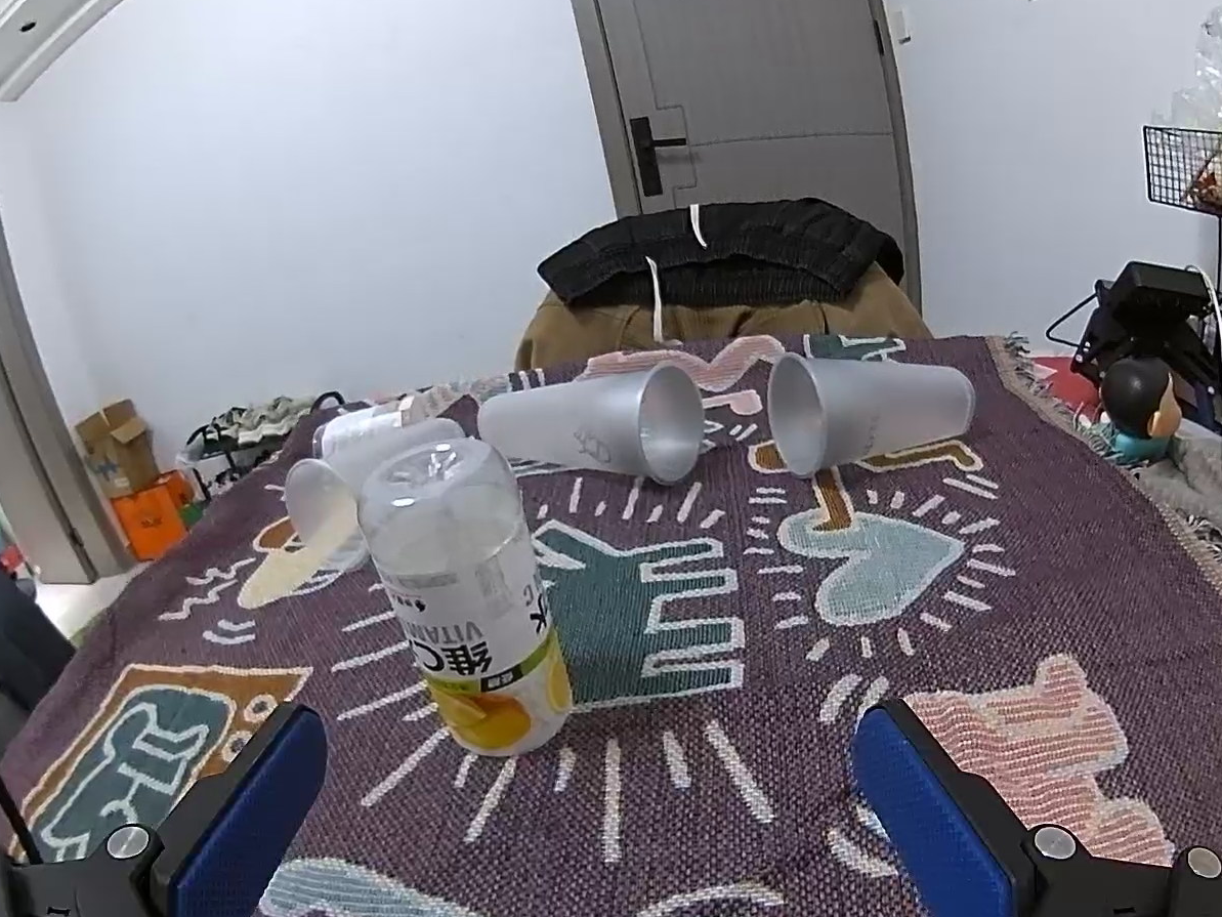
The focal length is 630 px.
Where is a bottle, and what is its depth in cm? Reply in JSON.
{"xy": [438, 511], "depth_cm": 21.5}
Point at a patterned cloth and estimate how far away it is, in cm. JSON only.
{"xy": [683, 877], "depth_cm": 20.3}
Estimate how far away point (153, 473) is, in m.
2.272
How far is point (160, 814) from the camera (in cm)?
25.6
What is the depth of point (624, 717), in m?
0.275
